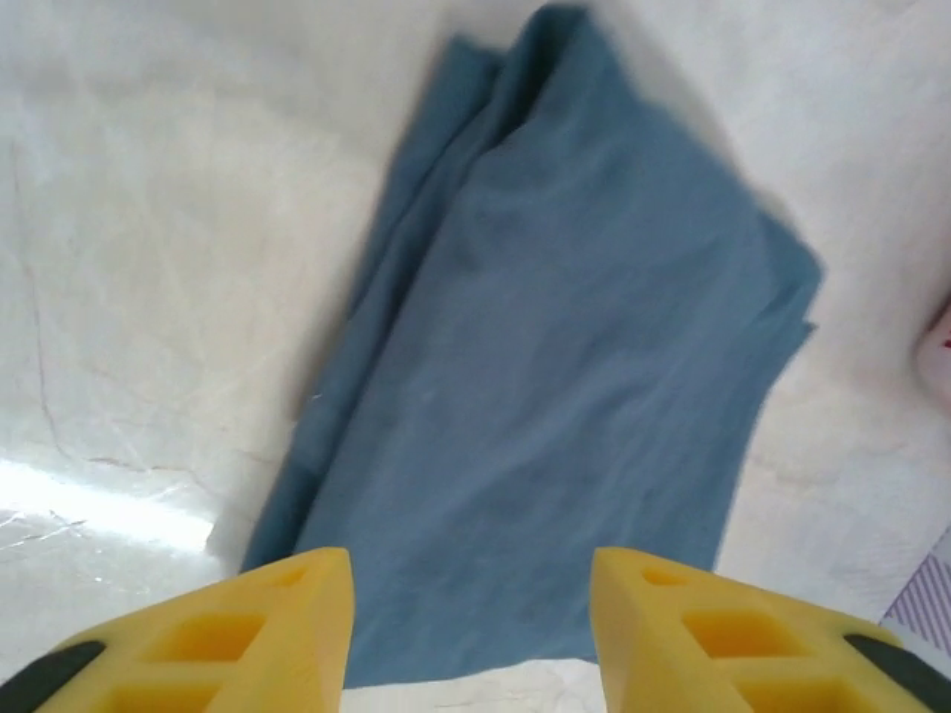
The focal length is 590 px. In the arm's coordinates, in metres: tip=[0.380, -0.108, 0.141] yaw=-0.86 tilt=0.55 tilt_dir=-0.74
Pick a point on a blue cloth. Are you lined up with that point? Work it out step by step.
Blue cloth: at (565, 372)
Spot straight below the gripper: (275, 348)
Offset right in the image ~ 0.091 m
Offset up in the image ~ -0.016 m
Image right, in the arm's axes = (cos(yaw), sin(yaw)) = (cos(-0.86), sin(-0.86)) = (0.652, -0.758)
Image up, in the arm's axes = (-sin(yaw), cos(yaw)) = (0.758, 0.652)
Move = offset right * image right + offset up * image up = 0.091 * (0.652, -0.758) + (-0.016) * (0.758, 0.652) = (0.047, -0.079) m
New position = tip + move = (0.380, -0.108) + (0.047, -0.079) = (0.427, -0.187) m
Length of the move = sqrt(0.047**2 + (-0.079)**2) = 0.092 m
Lined up (within 0.02 m)? 0.092 >= 0.02, so no
